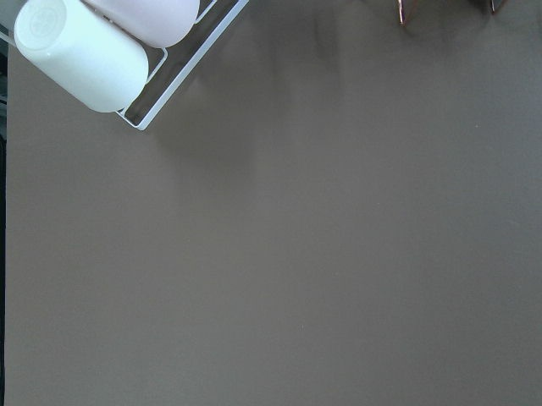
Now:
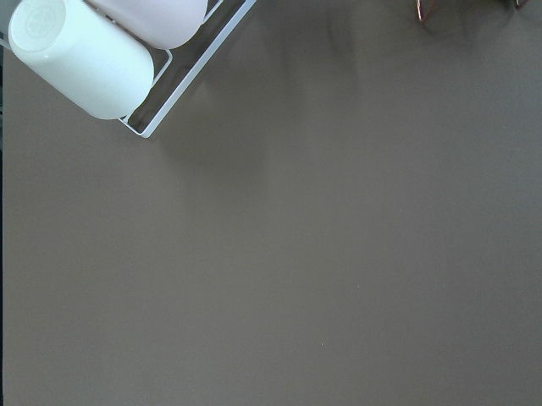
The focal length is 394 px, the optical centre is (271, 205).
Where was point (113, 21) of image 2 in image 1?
[111, 21]
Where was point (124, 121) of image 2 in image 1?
[122, 114]
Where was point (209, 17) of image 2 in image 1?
[202, 17]
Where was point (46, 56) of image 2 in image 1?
[48, 53]
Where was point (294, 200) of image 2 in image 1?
[279, 191]
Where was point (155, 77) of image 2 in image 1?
[150, 73]
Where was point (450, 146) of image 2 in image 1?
[427, 143]
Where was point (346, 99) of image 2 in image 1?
[331, 97]
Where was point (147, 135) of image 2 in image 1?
[143, 128]
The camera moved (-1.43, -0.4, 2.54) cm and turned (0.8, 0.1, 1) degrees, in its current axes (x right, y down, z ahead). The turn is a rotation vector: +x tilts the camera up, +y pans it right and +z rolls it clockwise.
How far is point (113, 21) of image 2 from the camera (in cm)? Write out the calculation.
Match in image 1: (111, 21)
Lens distortion: small
Without the rotation = (111, 21) rotated by (-0.8, -0.1, -1) degrees = (108, 30)
Parallax in y = 30 - 21 = 9 px, too small to triangulate
Estimated depth ~ 29.7 cm
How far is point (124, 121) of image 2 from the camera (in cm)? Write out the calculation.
Match in image 1: (122, 114)
Lens distortion: small
Without the rotation = (122, 114) rotated by (-0.8, -0.1, -1) degrees = (120, 122)
Parallax in x = 120 - 124 = -4 px, too small to triangulate
Estimated depth ~ 41.2 cm
